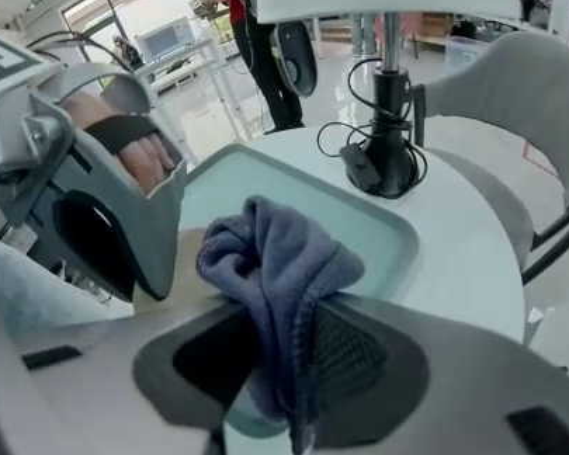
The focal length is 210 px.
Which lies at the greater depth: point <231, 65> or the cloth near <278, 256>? point <231, 65>
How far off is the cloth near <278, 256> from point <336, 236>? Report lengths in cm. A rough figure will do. about 14 cm
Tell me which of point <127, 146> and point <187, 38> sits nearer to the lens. point <127, 146>
